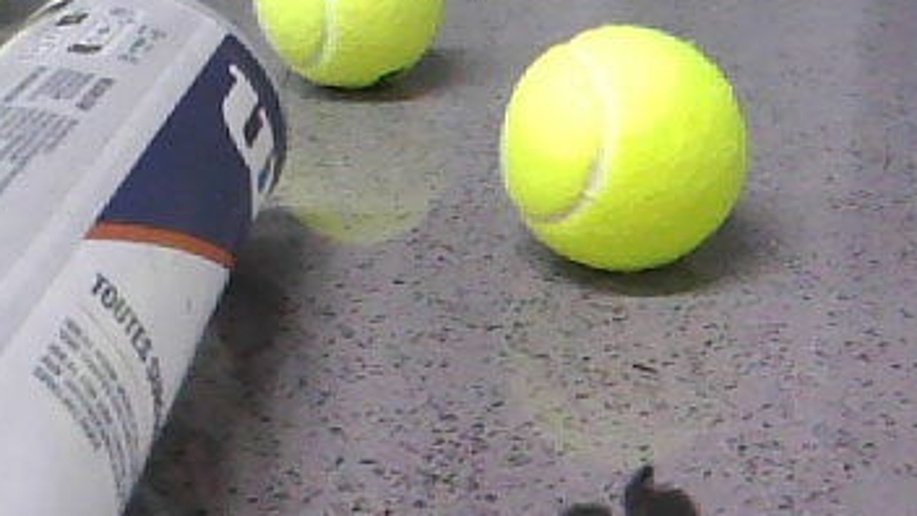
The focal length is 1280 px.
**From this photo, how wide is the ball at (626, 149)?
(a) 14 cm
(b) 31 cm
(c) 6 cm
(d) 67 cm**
(c)

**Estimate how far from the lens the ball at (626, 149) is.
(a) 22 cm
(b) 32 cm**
(b)

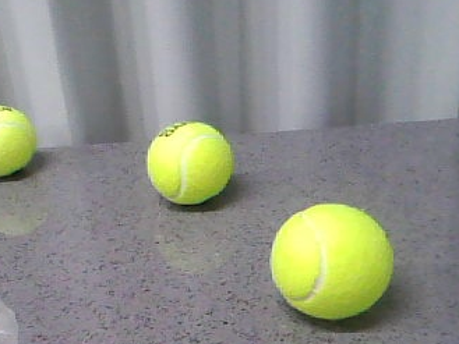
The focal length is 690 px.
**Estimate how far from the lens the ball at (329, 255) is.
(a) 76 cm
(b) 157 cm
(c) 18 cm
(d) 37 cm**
(d)

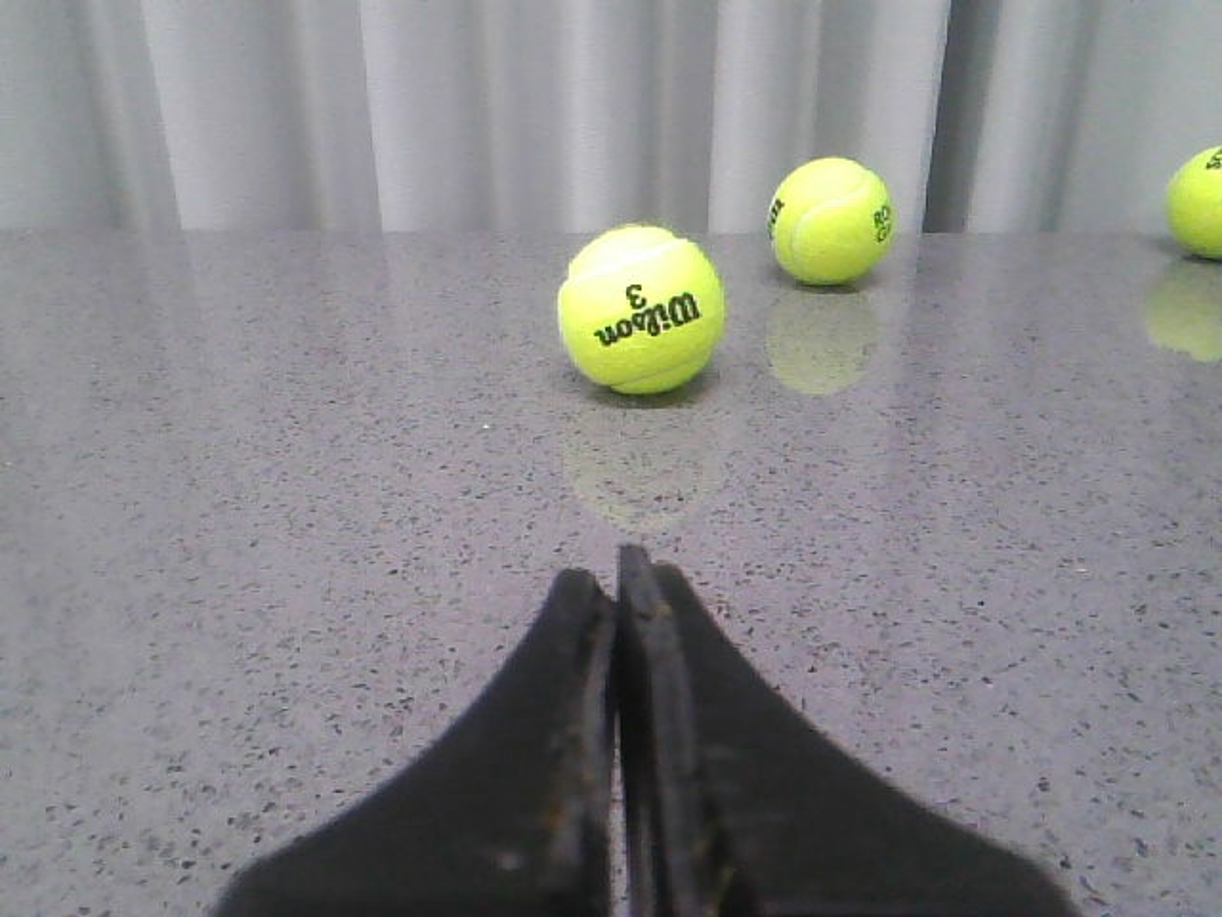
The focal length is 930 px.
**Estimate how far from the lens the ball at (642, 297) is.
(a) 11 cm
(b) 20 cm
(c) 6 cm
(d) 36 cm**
(d)

